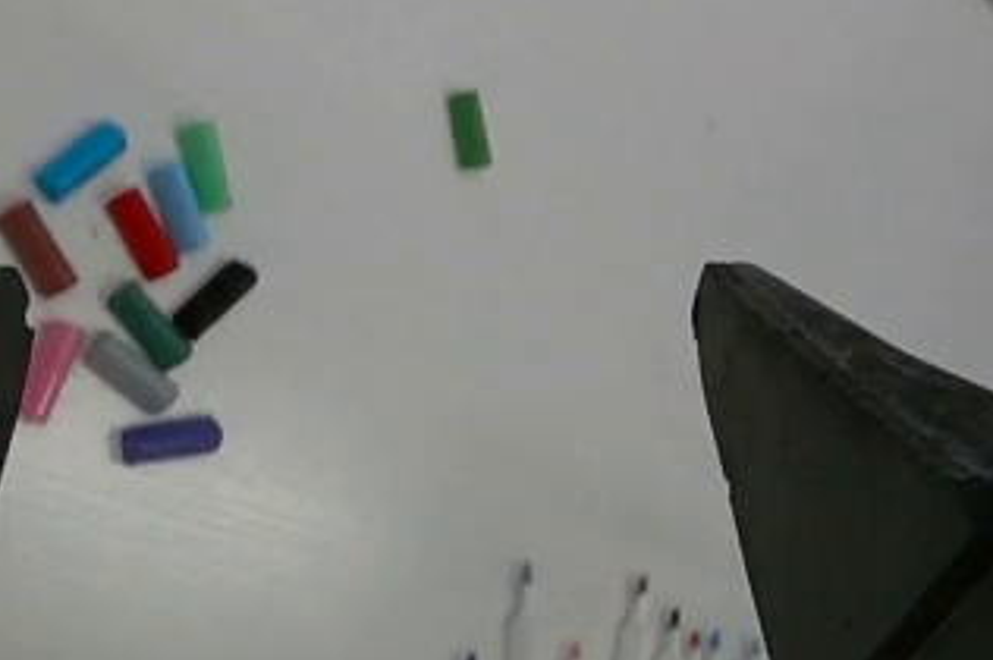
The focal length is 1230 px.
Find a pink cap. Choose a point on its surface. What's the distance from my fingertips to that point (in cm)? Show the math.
Where the fingertips would meet: pixel (359, 290), depth ≈ 14.9 cm
Pink cap: pixel (61, 341), depth ≈ 36.7 cm
Ahead = object depth − fingertip depth = 36.7 − 14.9 = 21.8 cm
Right of the fingertips ≈ -9.8 cm
Down from the fingertips ≈ 3.9 cm
Straight-line distance = √(ahead² + right² + down²) = √(21.8² + (-9.8)² + 3.9²) = 24.2 cm
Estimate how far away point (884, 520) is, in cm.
9.5
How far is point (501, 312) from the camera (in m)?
0.48
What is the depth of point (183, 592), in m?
0.38
